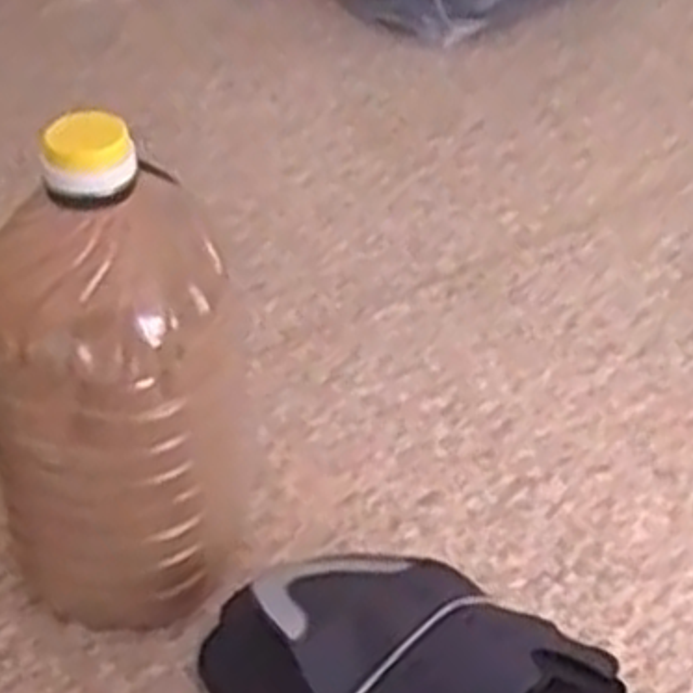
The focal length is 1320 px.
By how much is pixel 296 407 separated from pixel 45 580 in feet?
0.896

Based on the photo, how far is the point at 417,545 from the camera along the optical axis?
3.475 ft

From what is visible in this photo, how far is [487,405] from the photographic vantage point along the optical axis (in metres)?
1.148

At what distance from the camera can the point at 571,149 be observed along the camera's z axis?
1389 mm

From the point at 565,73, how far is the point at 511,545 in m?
0.637

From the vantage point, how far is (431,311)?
1.223m

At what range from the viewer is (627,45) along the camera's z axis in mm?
1533

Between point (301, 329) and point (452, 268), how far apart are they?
0.542ft

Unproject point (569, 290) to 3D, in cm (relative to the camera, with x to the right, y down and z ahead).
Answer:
(20.9, -5.3, 124.9)

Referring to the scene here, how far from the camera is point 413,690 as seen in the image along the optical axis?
0.865m

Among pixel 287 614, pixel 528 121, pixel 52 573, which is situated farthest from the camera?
pixel 528 121

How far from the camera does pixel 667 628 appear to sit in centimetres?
100.3

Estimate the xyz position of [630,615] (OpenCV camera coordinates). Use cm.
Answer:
(21.3, 20.2, 101.0)

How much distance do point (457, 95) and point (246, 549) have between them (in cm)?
61.4

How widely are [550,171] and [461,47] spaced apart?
8.38 inches

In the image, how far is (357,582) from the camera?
940 mm

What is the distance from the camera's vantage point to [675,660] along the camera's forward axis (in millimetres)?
984

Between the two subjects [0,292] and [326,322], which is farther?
[326,322]

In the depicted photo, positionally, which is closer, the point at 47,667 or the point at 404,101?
the point at 47,667

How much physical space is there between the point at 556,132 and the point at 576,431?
40.4 cm

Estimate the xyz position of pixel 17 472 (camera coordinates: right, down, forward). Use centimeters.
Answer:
(-22.8, 8.8, 90.6)

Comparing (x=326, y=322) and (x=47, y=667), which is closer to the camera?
(x=47, y=667)

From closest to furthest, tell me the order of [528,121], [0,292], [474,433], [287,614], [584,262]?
1. [0,292]
2. [287,614]
3. [474,433]
4. [584,262]
5. [528,121]
